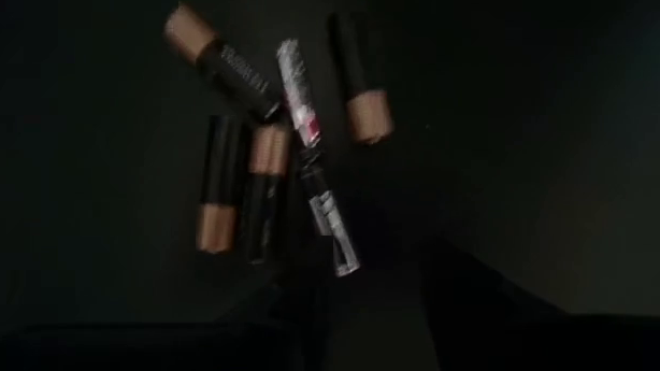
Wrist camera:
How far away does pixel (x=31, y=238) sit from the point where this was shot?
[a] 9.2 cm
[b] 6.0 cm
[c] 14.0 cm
c

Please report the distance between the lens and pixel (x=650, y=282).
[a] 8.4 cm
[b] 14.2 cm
b

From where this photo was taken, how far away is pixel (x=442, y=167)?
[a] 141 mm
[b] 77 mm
a

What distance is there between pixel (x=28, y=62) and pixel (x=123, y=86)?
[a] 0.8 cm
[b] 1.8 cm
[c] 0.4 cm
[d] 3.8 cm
d

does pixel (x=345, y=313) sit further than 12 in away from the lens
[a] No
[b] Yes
a

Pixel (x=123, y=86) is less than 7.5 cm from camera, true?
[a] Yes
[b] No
b

